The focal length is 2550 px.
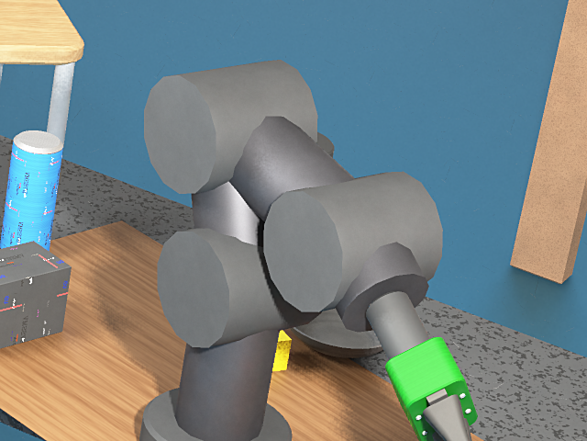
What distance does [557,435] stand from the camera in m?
2.582

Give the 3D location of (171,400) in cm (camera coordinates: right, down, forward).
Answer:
(-11.7, 17.2, 244.9)

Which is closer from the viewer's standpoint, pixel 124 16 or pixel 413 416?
pixel 413 416

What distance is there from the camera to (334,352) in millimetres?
2624

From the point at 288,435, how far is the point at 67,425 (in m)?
0.212

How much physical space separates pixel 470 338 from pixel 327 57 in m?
2.429

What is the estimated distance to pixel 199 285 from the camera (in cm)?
231.5

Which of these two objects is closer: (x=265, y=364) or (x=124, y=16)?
(x=265, y=364)

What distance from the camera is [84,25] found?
5070 mm

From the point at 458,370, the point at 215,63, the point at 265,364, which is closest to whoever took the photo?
the point at 458,370

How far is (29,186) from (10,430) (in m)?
1.009

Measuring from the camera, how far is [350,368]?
8.654 ft

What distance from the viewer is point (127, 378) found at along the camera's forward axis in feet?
8.343

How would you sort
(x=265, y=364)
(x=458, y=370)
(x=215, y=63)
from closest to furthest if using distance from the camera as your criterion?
(x=458, y=370), (x=265, y=364), (x=215, y=63)

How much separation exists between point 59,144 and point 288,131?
18.49 inches

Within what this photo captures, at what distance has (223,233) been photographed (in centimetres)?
231.5

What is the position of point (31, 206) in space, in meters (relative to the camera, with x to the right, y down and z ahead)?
(-0.277, -0.015, 2.702)

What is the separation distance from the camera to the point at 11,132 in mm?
4552

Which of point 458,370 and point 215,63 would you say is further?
point 215,63

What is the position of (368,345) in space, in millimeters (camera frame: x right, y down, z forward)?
(78, 131, 2681)

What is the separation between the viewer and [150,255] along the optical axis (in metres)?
2.796

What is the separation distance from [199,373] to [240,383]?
0.130 ft

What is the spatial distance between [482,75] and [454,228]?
0.754 metres
